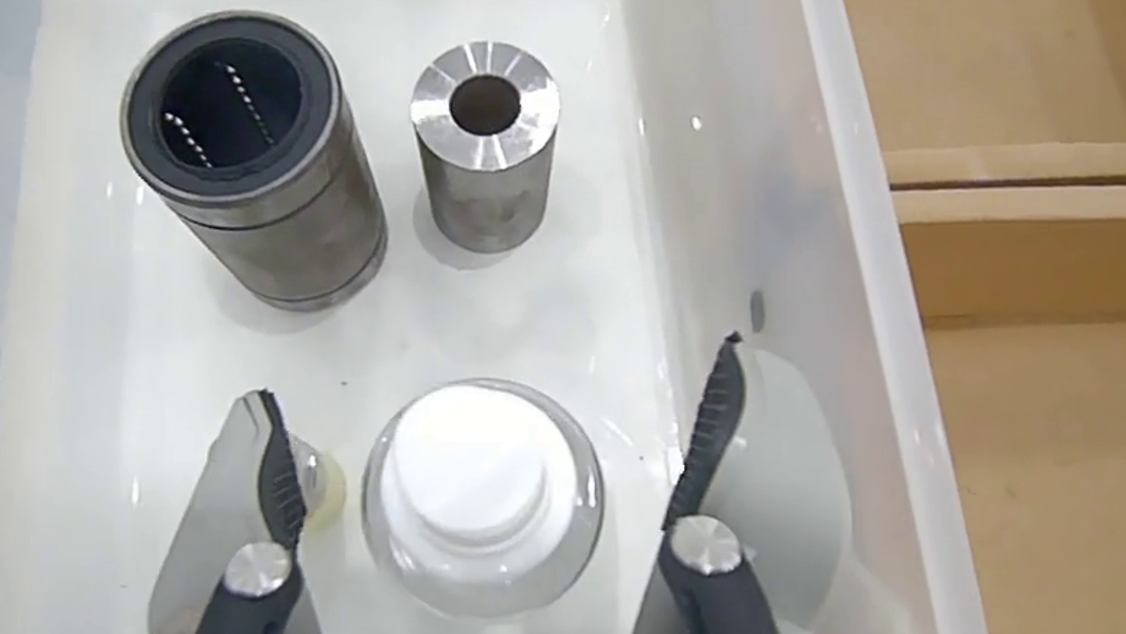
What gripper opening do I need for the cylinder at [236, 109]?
4.8 cm
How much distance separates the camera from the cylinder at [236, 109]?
18.2 cm
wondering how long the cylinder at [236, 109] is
7.9 cm
